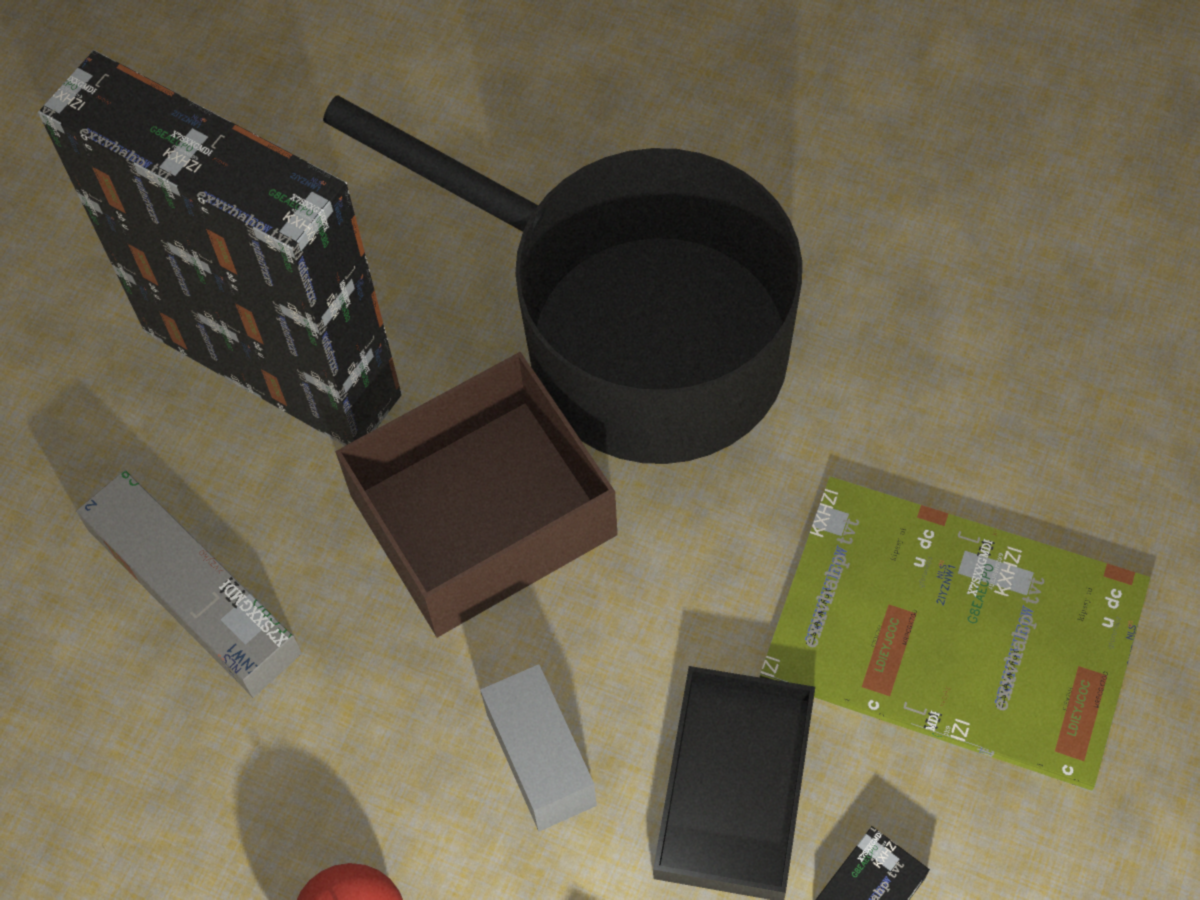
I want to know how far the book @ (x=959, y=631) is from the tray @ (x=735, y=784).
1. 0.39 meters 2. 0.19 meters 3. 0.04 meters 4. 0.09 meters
2.

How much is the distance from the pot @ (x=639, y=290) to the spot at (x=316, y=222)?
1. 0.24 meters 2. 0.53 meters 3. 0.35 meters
3.

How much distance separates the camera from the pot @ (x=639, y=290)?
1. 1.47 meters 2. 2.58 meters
1.

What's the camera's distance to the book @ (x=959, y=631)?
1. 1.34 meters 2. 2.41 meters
1.

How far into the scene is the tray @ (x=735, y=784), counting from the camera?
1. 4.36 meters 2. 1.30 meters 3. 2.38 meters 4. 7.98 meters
2.

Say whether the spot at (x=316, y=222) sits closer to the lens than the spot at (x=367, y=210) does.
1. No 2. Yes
2.

